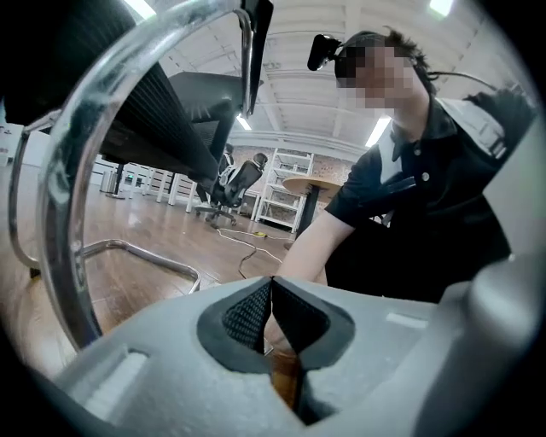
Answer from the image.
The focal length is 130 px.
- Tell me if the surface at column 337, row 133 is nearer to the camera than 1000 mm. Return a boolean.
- False
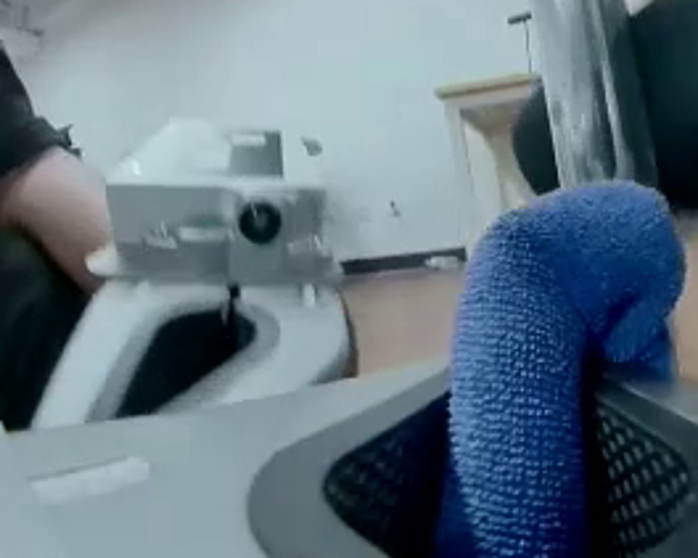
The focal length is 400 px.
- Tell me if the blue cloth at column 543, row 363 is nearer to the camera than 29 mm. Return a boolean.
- False
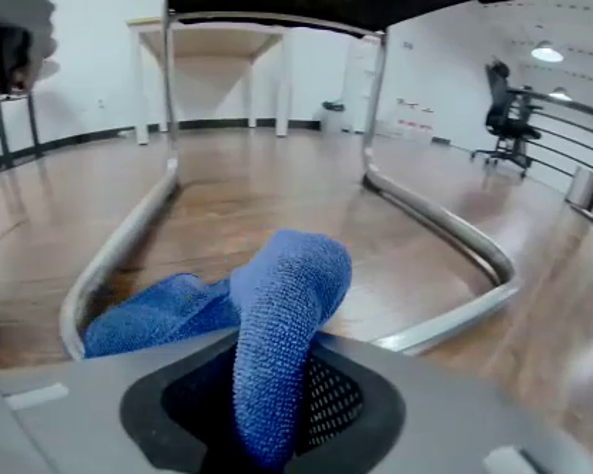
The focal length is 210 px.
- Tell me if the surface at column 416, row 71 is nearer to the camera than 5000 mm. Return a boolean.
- True
